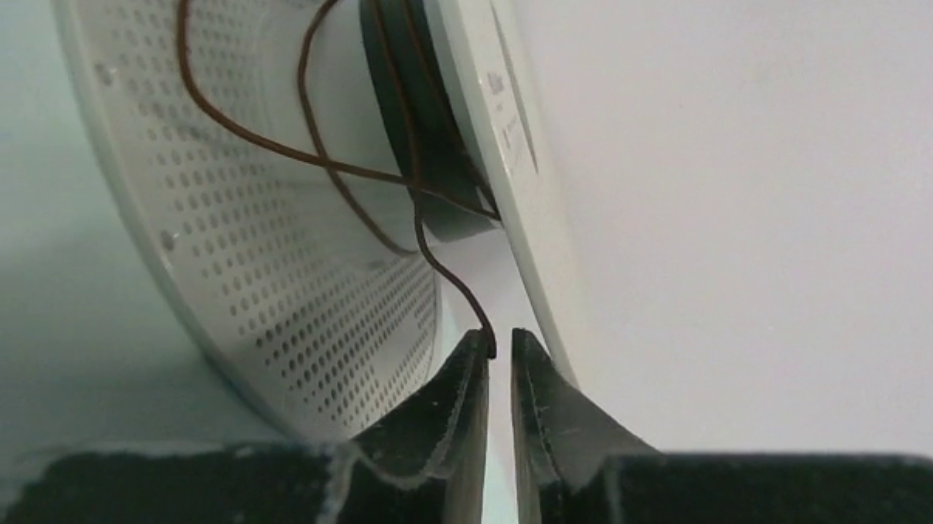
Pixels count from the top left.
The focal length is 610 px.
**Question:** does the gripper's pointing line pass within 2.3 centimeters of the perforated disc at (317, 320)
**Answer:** No

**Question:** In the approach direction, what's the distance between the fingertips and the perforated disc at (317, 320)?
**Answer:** Approximately 1.3 centimeters

